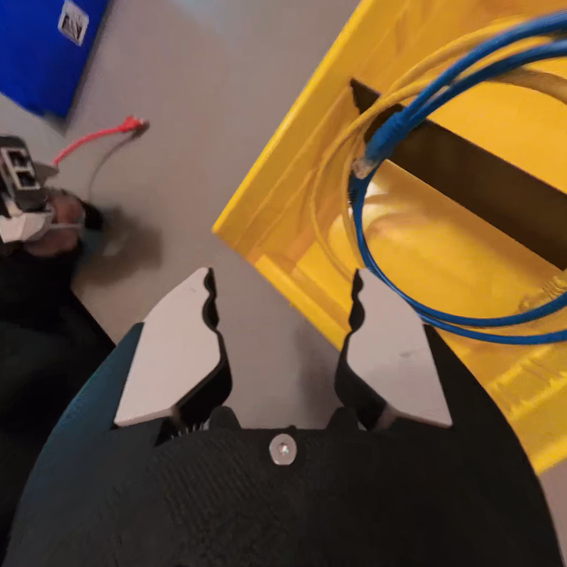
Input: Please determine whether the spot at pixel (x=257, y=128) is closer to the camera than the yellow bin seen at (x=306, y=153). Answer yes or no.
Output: No
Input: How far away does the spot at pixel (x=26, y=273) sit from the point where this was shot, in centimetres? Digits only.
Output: 38.2
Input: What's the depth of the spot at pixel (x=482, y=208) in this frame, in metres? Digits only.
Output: 0.180
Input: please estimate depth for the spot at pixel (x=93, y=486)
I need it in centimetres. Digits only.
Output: 4.8
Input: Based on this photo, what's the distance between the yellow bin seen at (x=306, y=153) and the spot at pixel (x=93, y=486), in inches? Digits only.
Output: 7.7
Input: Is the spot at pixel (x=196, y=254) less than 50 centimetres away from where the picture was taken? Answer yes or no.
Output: Yes
